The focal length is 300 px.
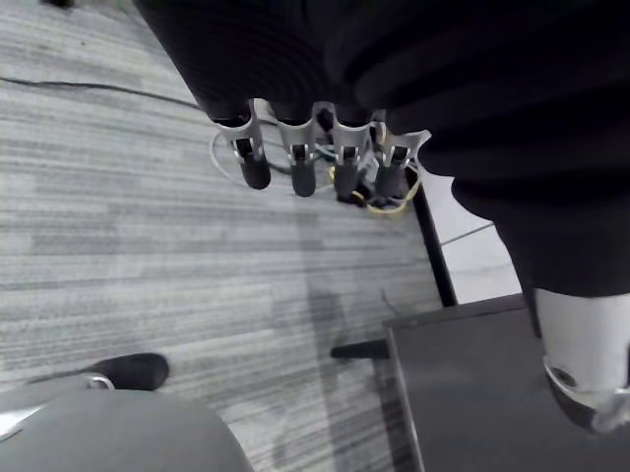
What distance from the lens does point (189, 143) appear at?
693 mm

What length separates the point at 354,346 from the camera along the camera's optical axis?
623mm

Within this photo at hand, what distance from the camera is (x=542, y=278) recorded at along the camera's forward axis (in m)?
0.068

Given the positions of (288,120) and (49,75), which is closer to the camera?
(288,120)

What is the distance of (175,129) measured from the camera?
686 millimetres

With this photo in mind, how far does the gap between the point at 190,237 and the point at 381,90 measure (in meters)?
0.638

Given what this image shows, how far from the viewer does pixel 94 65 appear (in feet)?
2.092

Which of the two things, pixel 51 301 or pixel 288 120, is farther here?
pixel 51 301

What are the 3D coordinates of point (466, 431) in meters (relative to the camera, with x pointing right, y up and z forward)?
(0.192, -0.251, 0.404)

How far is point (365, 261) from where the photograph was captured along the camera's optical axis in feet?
2.771

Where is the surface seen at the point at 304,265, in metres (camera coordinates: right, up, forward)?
(-0.047, -0.051, 0.741)

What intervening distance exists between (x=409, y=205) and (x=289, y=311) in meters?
0.587

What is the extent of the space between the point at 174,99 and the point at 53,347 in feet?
1.846

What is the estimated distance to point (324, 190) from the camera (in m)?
0.854

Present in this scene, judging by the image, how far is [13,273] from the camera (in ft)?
1.564

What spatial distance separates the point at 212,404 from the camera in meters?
0.552

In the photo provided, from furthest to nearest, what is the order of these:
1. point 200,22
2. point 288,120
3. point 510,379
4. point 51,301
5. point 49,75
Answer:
point 49,75 → point 51,301 → point 510,379 → point 288,120 → point 200,22

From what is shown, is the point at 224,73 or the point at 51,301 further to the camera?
the point at 51,301

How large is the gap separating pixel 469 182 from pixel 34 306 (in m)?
0.654

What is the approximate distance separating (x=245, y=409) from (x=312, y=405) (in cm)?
14.5

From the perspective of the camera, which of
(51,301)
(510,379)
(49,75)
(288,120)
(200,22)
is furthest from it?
(49,75)

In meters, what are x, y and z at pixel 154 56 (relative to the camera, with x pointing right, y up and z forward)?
(-0.406, 0.452, 0.715)

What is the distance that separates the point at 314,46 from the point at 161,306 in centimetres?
60.2
